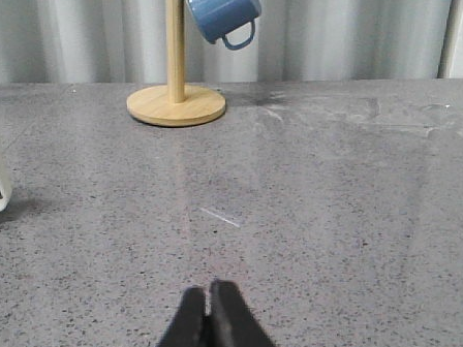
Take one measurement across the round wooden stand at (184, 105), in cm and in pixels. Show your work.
True span ≈ 12.3 cm
Opposite edges: (127, 107), (225, 104)
Span in pixels = √((225 − 127)² + (107 − 104)²) = 98 px
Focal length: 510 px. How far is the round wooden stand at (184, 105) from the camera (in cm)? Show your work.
Distance = focal length × true span ÷ span in pixels = 510 × 12.3 ÷ 98 = 64.0 cm
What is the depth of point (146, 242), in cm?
39.4
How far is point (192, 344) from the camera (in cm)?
8.6
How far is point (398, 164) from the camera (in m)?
0.510
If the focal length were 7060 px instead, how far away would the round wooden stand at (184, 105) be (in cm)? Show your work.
Distance = focal length × true span ÷ span in pixels = 7060 × 12.3 ÷ 98 = 886.1 cm
